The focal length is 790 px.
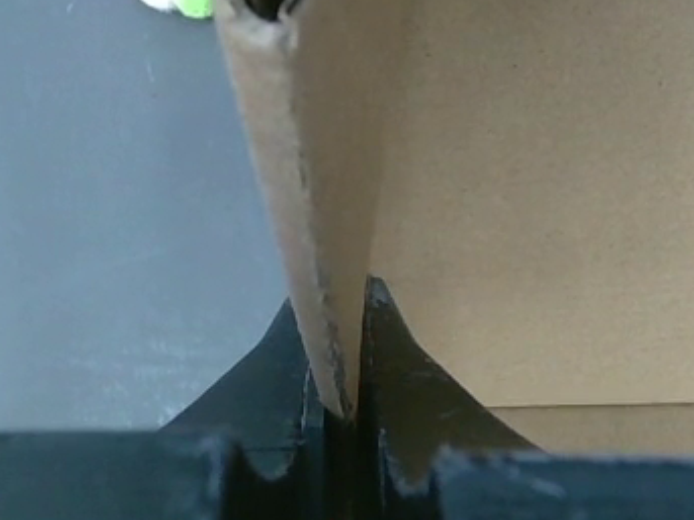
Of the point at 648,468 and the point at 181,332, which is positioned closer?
the point at 648,468

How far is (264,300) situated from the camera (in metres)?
0.244

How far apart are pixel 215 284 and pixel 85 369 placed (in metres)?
0.049

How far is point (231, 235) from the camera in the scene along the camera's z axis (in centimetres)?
24.8

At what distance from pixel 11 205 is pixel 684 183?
208mm

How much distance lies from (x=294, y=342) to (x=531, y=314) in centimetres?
10.7

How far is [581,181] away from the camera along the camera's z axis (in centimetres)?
17.9

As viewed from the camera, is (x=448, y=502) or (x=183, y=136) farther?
(x=183, y=136)

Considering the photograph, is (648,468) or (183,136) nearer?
(648,468)

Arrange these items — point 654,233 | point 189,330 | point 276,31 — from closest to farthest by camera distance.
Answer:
point 276,31
point 654,233
point 189,330

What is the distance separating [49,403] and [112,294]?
0.039 metres

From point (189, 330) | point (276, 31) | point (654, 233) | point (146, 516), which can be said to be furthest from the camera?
point (189, 330)

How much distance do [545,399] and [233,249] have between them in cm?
10.2

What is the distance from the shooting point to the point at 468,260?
0.636 feet

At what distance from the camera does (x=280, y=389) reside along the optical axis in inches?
3.69

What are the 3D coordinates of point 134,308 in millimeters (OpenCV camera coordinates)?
(-67, 15, 251)

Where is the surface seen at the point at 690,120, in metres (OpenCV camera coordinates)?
(0.073, -0.030, 0.167)

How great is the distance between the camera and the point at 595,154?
17.4 cm

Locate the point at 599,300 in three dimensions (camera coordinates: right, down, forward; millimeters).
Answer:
(63, 10, 200)

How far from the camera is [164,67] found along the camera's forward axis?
0.853 feet

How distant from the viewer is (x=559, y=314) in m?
0.203

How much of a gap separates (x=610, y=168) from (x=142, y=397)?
0.505ft

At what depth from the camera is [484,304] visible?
0.202m
